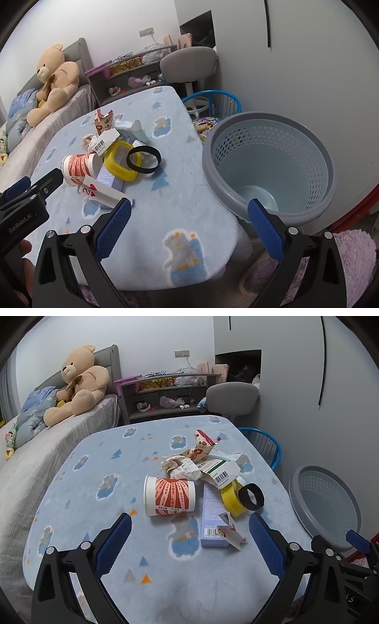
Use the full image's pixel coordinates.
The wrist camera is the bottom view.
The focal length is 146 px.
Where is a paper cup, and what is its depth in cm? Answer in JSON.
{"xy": [169, 496], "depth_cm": 21.9}
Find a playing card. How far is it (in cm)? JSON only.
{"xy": [230, 531], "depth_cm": 16.7}
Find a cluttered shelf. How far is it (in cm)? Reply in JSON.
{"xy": [166, 394], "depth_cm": 128.2}
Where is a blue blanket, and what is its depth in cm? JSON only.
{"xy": [94, 462], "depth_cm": 38.9}
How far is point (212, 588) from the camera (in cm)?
15.9
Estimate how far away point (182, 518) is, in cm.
24.9
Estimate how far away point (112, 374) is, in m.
1.136
